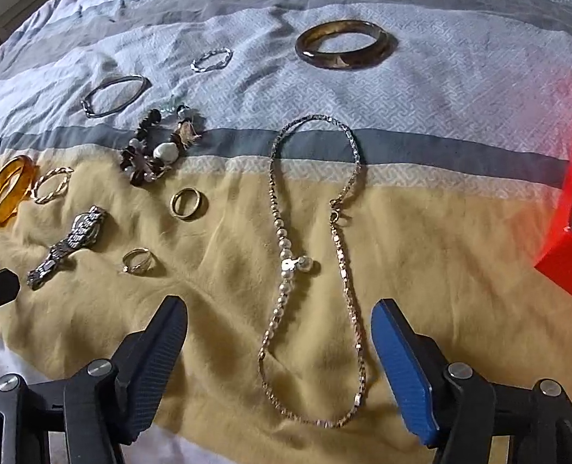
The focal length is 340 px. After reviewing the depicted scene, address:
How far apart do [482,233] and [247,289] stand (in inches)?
4.65

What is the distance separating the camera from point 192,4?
356 mm

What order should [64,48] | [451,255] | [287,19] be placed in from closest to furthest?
[451,255] < [287,19] < [64,48]

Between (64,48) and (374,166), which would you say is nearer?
(374,166)

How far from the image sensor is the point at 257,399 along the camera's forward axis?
5.15 inches

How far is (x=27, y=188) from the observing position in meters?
0.225

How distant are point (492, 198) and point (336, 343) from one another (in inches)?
4.32

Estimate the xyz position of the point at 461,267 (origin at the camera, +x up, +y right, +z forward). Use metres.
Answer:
(-0.017, 0.081, 0.140)

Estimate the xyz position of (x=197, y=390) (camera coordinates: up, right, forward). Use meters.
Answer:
(-0.073, -0.040, 0.138)

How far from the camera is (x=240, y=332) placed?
0.147 meters

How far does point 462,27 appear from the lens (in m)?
0.228

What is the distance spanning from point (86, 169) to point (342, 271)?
0.662 ft

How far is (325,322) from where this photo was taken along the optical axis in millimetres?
141

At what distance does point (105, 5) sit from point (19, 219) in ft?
1.882

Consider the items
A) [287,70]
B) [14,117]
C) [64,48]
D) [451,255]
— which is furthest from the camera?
[64,48]

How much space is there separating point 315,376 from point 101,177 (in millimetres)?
192

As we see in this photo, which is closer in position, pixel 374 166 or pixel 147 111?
pixel 374 166

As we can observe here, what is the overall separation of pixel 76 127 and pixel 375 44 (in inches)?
10.64

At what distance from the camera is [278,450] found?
11.7cm

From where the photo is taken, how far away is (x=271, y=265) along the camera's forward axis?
0.527 feet

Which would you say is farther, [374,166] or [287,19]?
[287,19]

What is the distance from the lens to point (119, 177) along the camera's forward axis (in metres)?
0.210

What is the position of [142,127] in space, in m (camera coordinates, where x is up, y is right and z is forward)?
(0.077, -0.108, 0.227)
